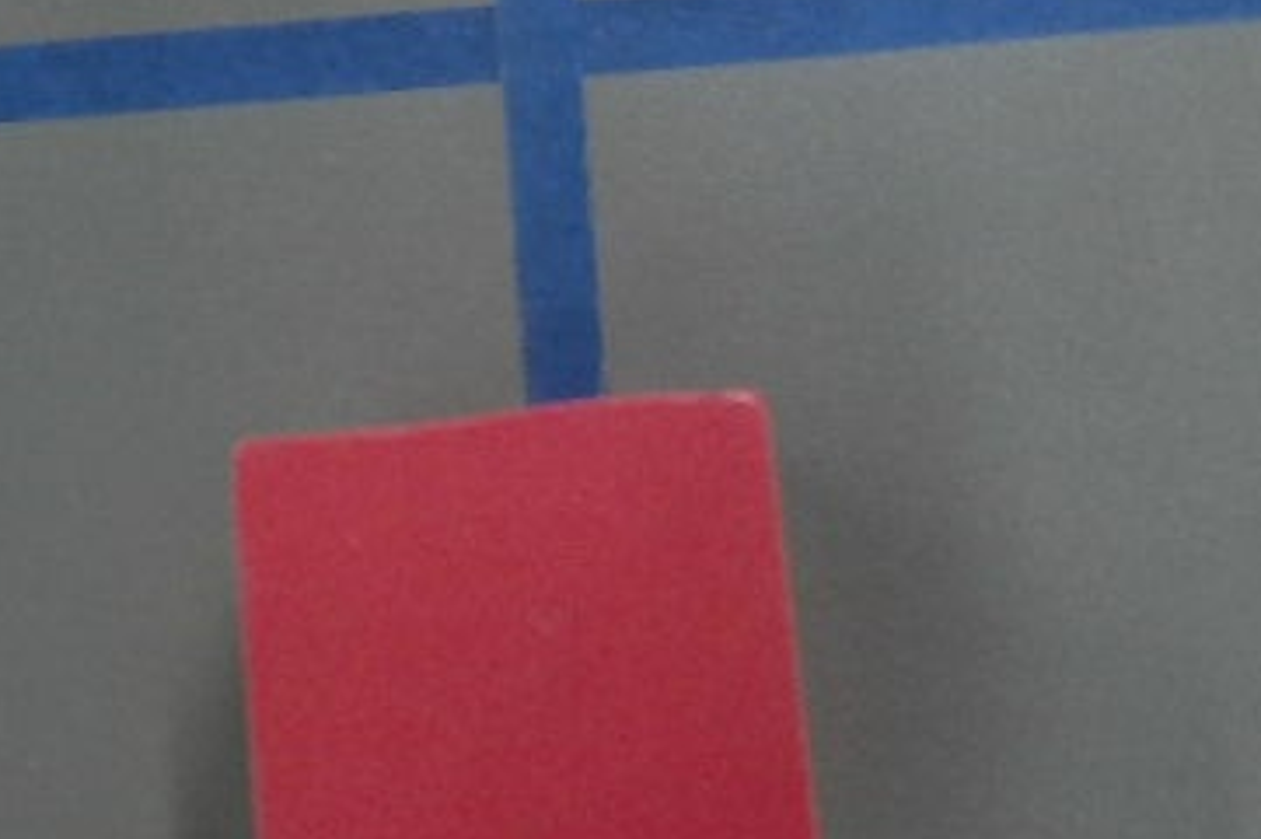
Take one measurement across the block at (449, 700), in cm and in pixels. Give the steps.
True size ≈ 5.0 cm
Edges: (249, 722), (794, 663)
Apparent size = √((794 - 249)² + (722 - 663)²) = 548 px
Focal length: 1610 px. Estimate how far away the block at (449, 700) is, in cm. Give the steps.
Distance = focal length · true size / apparent size = 1610 · 5.0 / 548 = 14.7 cm
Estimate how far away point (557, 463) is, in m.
0.149
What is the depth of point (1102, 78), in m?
0.200
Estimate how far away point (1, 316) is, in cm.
20.3
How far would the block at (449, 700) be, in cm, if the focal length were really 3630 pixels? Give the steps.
Distance = focal length · true size / apparent size = 3630 · 5.0 / 548 = 33.1 cm
